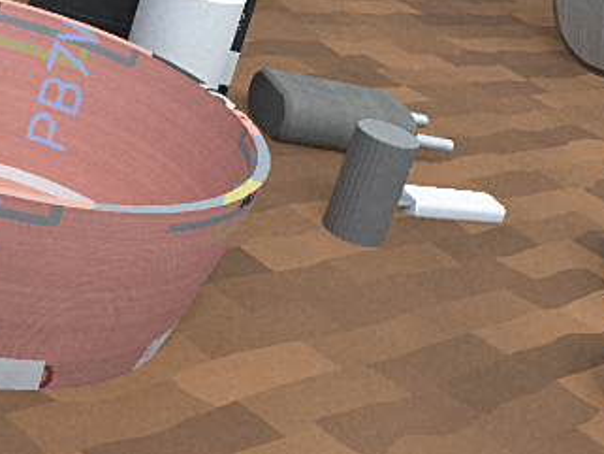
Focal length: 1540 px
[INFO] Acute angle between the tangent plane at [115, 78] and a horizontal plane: 80 deg
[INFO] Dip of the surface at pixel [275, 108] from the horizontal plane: 90 deg
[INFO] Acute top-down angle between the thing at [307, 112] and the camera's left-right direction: 22 deg
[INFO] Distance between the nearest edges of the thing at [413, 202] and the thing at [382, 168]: 0.6 inches
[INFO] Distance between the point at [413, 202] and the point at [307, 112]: 1.7 inches
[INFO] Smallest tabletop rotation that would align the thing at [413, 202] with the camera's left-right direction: 29 deg
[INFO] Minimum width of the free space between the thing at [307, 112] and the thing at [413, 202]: 0.9 inches
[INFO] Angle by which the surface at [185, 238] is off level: 80 deg
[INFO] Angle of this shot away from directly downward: 68 deg
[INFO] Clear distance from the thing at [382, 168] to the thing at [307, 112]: 1.7 inches
